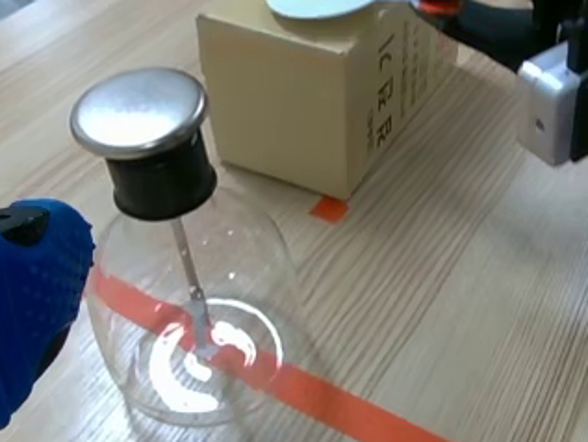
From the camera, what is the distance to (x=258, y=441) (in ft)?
1.074

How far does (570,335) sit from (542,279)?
3.7cm

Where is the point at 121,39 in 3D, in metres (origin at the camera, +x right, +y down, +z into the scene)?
(-0.139, -0.147, 0.591)

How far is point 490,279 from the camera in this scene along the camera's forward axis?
1.257 ft

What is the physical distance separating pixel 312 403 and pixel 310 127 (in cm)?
15.5

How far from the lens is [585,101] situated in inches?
10.50

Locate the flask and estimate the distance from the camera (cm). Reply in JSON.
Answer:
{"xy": [180, 309], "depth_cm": 29.5}

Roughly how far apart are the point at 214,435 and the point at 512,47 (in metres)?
0.227

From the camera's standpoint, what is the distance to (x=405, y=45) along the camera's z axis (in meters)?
0.434

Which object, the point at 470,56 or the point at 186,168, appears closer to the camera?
the point at 186,168

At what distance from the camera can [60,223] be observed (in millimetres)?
106

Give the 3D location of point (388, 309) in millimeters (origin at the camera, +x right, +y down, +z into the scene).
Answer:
(49, 45, 374)

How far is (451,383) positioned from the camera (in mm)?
340

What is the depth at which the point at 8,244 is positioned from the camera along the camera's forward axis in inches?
3.70

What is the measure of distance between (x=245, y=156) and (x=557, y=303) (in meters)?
0.204

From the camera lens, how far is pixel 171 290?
0.290 meters

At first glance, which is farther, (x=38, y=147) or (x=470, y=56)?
(x=470, y=56)

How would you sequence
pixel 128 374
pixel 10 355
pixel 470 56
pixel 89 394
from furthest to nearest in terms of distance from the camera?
pixel 470 56 → pixel 89 394 → pixel 128 374 → pixel 10 355
